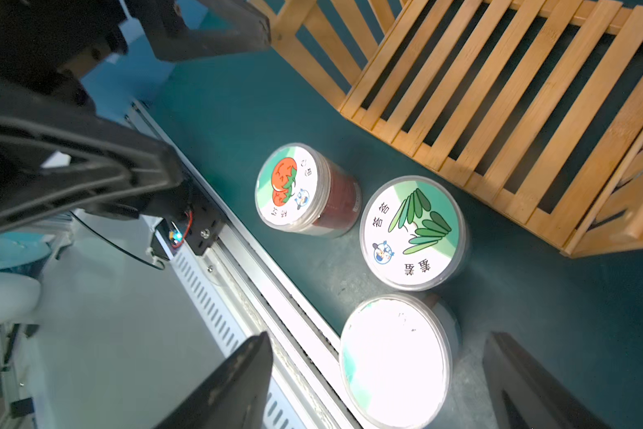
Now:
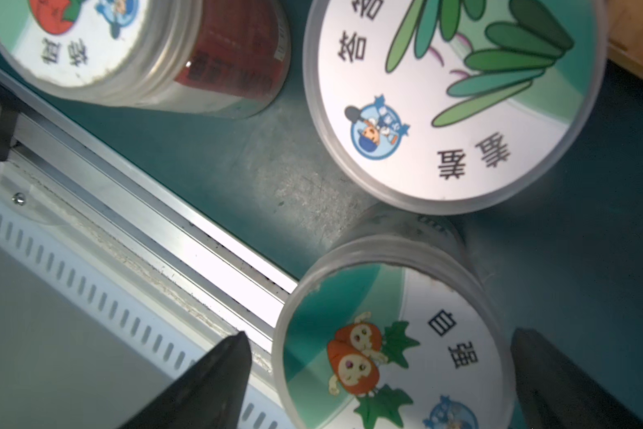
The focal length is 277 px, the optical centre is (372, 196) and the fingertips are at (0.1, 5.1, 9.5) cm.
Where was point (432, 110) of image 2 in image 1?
[403, 248]
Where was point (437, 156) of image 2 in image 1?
[404, 266]
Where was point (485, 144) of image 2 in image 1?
[421, 263]
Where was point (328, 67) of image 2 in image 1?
[368, 228]
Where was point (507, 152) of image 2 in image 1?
[429, 267]
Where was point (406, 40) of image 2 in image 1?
[395, 222]
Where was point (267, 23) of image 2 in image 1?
[351, 197]
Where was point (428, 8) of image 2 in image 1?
[403, 212]
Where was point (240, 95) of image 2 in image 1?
[334, 228]
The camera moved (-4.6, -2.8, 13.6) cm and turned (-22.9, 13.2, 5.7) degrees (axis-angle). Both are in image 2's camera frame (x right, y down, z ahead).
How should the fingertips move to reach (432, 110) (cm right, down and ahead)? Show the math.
In image 1: (403, 248)
Lens distortion: small
Corrected for the turn = (403, 248) rotated by (22.9, -13.2, -5.7) degrees = (338, 135)
Shift in x = 338 - 432 = -94 px
Pixels from centre = 338 - 372 = -34 px
Depth = (focal length * move right - pixels from centre * move ahead) / shift = (277 * (-4.6) - (-34) * 13.6) / (-94) = (-1274.2 - (-462.4)) / (-94) = -811.8 / (-94) = 8.6 cm
Right of the camera: about 1.9 cm
Down from the camera: about -2.5 cm
Offset = (right, down, depth) - fingertips = (1.9, -2.5, 8.6) - (0.1, 5.1, 9.5) = (1.8, -7.6, -0.9) cm
Would the fingertips close on that exact spot? no
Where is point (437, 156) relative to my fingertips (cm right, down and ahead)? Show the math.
In image 1: (404, 266)
Lens distortion: small
Corrected for the turn = (404, 266) rotated by (22.9, -13.2, -5.7) degrees = (340, 153)
Shift in x = 340 - 437 = -97 px
Pixels from centre = 340 - 372 = -32 px
Depth = (focal length * move right - pixels from centre * move ahead) / shift = (277 * (-4.6) - (-32) * 13.6) / (-97) = (-1274.2 - (-435.2)) / (-97) = -839 / (-97) = 8.6 cm
Right of the camera = (x - centre x) * depth / focal length = (437 - 372) * 8.6 / 277 = 2.0 cm
Down from the camera = (y - centre y) * depth / focal length = (156 - 196) * 8.6 / 277 = -1.2 cm
Offset = (right, down, depth) - fingertips = (2.0, -1.2, 8.6) - (0.1, 5.1, 9.5) = (1.9, -6.3, -0.9) cm
Would the fingertips close on that exact spot? no
